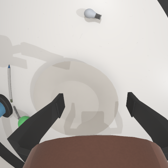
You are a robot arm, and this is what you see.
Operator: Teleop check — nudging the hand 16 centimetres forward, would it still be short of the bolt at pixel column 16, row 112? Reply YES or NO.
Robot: NO
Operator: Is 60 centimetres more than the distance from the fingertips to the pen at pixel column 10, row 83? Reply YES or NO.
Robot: YES
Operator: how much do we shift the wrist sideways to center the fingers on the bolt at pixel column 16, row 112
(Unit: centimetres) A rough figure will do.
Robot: 27 centimetres to the left
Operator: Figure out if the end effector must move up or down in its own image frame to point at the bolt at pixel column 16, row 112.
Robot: Down
